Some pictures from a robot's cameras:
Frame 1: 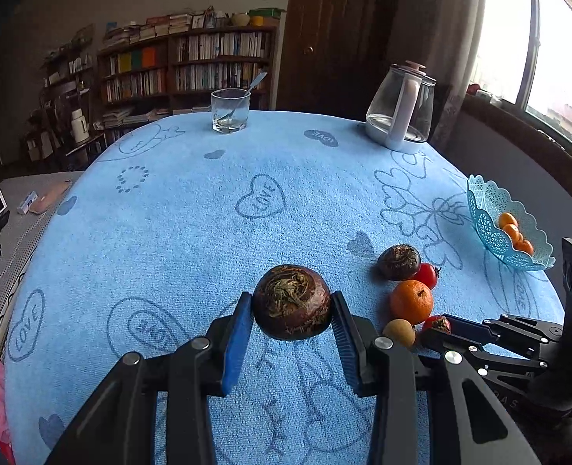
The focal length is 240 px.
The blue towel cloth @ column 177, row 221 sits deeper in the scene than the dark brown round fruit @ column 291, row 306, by 13.3 cm.
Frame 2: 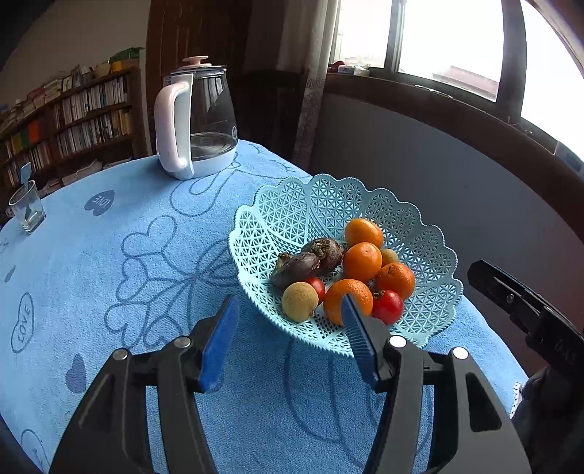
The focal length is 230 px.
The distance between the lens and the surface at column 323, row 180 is 26.2 cm.
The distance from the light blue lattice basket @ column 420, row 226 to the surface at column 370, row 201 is 7.0 cm.
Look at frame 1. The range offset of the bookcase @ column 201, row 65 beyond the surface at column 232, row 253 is 124.0 cm.
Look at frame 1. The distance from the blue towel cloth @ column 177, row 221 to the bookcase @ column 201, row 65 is 186.9 cm.
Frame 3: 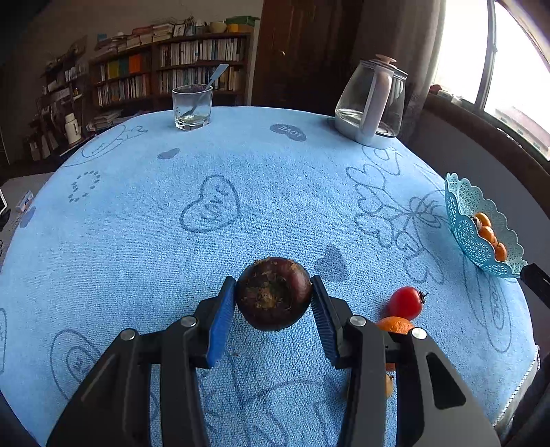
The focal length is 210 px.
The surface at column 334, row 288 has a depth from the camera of 15.8 cm.
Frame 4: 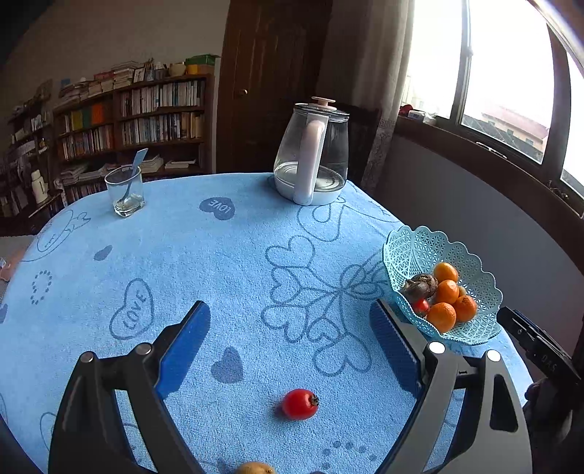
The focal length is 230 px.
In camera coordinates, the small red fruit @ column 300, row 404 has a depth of 14.2 cm.
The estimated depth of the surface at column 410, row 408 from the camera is 15.1 cm.
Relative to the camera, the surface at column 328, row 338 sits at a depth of 21.6 cm.
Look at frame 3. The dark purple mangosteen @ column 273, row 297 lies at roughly 10.3 cm from the camera.
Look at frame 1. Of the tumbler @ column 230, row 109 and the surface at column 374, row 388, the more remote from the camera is the tumbler @ column 230, row 109.
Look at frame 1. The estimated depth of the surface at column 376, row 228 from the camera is 26.7 cm.
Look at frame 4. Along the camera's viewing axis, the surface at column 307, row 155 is 32.5 cm out.
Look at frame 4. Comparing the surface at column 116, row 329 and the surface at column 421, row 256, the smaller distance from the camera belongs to the surface at column 116, row 329.
